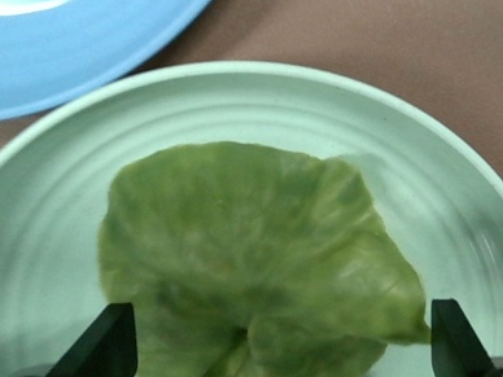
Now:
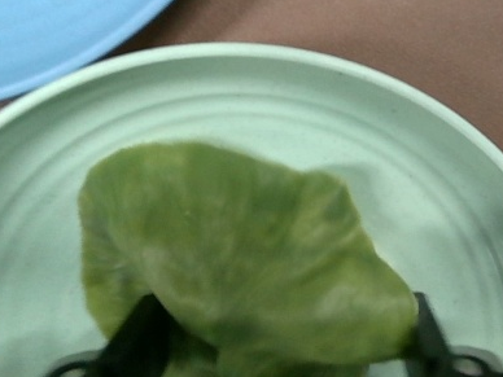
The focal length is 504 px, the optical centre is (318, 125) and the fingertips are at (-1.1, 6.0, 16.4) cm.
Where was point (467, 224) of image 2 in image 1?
[451, 219]
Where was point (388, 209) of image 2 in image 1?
[383, 203]
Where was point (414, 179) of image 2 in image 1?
[404, 180]
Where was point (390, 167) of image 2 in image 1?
[383, 169]
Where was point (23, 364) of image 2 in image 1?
[50, 344]
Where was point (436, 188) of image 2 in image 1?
[423, 187]
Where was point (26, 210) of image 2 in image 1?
[55, 209]
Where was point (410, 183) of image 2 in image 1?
[400, 183]
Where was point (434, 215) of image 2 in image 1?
[423, 211]
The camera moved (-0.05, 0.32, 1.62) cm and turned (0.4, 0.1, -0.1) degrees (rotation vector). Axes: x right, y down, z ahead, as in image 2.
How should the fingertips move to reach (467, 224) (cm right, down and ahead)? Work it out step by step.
Same point in image 1: (451, 219)
Lens distortion: small
Without the rotation = (451, 219) rotated by (-0.4, -0.1, 0.1) degrees = (450, 223)
Shift in x = 450 - 467 = -17 px
Pixels from centre = 450 - 318 = 132 px
Depth = (focal length × move right - pixels from centre × move ahead) / shift = (504 × (-0.05) - 132 × 1.62) / (-17) = (-25.2 - 213.84) / (-17) = -239.04 / (-17) = 14.1 cm
Right of the camera = (x - centre x) × depth / focal length = (467 - 318) × 14.1 / 504 = 4.2 cm
Down from the camera = (y - centre y) × depth / focal length = (224 - 125) × 14.1 / 504 = 2.8 cm
Offset = (right, down, depth) - fingertips = (4.2, 2.8, 14.1) - (-1.1, 6.0, 16.4) = (5.3, -3.2, -2.3) cm
Between the fingers? no
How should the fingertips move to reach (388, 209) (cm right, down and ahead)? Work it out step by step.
Same point in image 1: (383, 203)
Lens distortion: small
Without the rotation = (383, 203) rotated by (-0.4, -0.1, 0.1) degrees = (382, 207)
Shift in x = 382 - 388 = -6 px, too small to triangulate
Depth ≈ 15.0 cm
Right of the camera = (x - centre x) × depth / focal length = (388 - 318) × 15.0 / 504 = 2.1 cm
Down from the camera = (y - centre y) × depth / focal length = (209 - 125) × 15.0 / 504 = 2.5 cm
Offset = (right, down, depth) - fingertips = (2.1, 2.5, 15.0) - (-1.1, 6.0, 16.4) = (3.2, -3.5, -1.4) cm
Between the fingers? no
